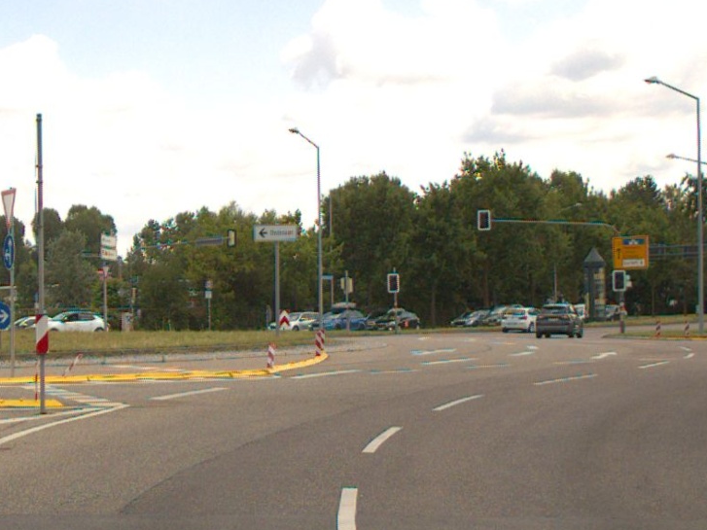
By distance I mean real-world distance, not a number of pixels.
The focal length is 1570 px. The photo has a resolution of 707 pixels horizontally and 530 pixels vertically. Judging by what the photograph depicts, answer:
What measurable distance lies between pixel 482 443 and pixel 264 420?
3.50m

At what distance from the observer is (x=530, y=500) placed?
12.5 meters

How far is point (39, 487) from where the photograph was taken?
12.5m

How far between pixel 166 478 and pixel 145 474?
321 mm

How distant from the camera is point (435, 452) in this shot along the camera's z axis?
15923 mm

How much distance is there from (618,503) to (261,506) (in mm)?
2881

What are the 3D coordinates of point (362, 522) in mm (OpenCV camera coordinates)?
(55, 1704, 10979)

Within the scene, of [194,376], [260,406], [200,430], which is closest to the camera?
[200,430]

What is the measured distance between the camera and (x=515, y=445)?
661 inches

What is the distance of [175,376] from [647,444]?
12524mm

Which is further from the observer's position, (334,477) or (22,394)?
(22,394)

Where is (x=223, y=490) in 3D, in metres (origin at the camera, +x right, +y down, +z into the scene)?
(-1.03, 1.72, 12.48)

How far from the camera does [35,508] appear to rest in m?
11.3

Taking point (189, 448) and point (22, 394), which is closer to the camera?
point (189, 448)

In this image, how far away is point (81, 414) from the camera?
19501 millimetres

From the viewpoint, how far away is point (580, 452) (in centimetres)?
1623

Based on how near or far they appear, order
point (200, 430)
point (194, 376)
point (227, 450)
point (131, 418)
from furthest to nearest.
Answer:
point (194, 376) > point (131, 418) > point (200, 430) > point (227, 450)

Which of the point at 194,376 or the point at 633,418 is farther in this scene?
the point at 194,376

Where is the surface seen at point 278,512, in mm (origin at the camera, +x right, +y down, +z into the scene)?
(-540, 1713, 11452)

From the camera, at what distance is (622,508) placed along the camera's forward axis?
12.2 meters

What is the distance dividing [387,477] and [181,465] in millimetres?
1950

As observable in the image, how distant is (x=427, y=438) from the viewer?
17.5 meters

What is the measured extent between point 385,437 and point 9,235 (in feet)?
37.7
